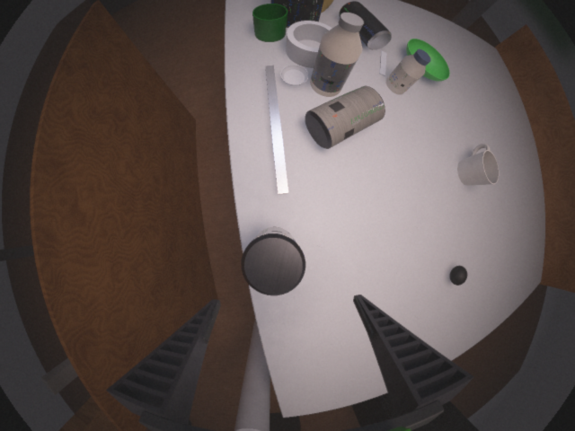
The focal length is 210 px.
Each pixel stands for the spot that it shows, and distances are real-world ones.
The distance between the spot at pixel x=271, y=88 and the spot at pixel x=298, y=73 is 68 millimetres.
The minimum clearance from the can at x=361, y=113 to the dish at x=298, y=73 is 66 millimetres.
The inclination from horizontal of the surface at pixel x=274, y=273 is 0 degrees.
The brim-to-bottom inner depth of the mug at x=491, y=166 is 72 millimetres.
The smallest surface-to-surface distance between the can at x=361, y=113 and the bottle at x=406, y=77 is 90 millimetres.
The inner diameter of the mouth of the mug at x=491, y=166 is 67 millimetres.
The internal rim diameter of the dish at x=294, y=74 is 48 millimetres.
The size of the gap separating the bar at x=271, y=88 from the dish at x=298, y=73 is 10 millimetres.
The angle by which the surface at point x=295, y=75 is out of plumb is 90 degrees.
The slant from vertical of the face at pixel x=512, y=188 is 90 degrees.
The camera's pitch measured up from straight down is 3 degrees.
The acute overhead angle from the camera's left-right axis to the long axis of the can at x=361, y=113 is 33 degrees.
